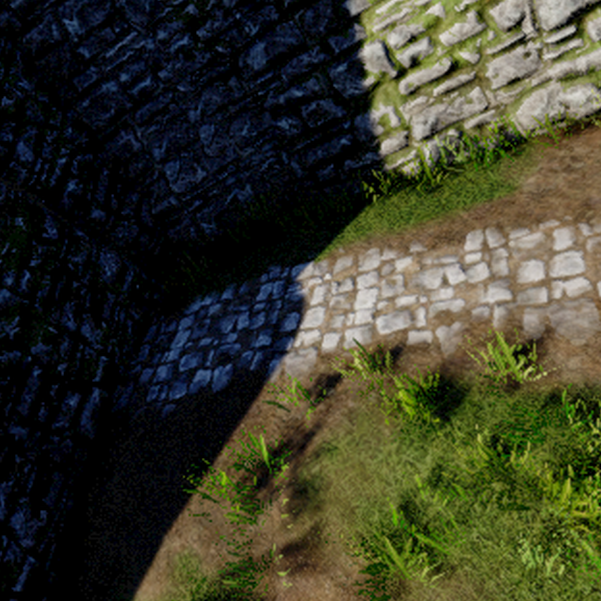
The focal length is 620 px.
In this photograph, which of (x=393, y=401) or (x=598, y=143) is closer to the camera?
(x=393, y=401)

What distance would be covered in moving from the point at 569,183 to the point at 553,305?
1.86 m

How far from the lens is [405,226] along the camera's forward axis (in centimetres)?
829

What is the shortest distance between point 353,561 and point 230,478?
1.46 metres

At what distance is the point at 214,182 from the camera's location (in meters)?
9.71

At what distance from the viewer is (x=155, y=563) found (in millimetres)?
6253

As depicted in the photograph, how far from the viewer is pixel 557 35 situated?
307 inches

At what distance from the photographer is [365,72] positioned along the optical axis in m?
8.38

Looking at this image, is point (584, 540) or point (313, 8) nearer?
point (584, 540)

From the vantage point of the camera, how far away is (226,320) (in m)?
8.55

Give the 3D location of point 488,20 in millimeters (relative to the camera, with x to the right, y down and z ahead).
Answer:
(2281, -3547, 7921)

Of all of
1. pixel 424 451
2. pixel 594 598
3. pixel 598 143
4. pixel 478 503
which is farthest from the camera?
pixel 598 143

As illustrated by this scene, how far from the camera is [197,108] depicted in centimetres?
909

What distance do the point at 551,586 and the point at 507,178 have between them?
185 inches

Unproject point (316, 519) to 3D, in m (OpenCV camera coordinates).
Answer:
(0.08, 1.98, 6.03)

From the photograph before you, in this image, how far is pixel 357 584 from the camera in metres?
5.51

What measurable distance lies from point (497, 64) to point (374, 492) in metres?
5.51

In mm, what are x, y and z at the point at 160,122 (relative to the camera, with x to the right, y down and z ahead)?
(-2223, -2820, 9231)

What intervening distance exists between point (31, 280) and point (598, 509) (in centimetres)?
649

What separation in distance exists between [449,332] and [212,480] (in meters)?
2.82

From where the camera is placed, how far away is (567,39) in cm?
788

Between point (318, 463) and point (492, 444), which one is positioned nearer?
point (492, 444)

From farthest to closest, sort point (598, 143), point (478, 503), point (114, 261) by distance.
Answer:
point (114, 261), point (598, 143), point (478, 503)
